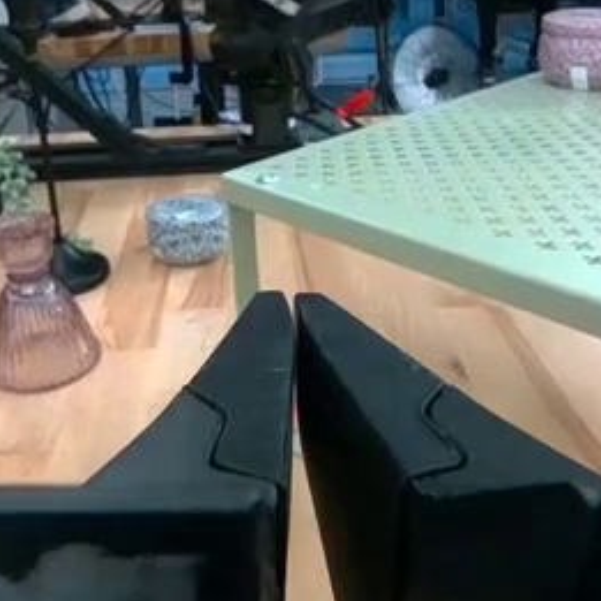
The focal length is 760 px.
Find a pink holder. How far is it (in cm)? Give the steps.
Position in the image: (597, 44)
Edge pixels: (594, 87), (599, 9)
Apparent size = sqrt((599 - 594)^2 + (87 - 9)^2) = 78 px
Actual size ≈ 4.7 cm
Distance = focal length * actual size / apparent size = 760 * 4.7 / 78 = 45.8 cm
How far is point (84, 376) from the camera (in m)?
0.437
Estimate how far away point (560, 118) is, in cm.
38.4
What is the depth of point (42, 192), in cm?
73.4
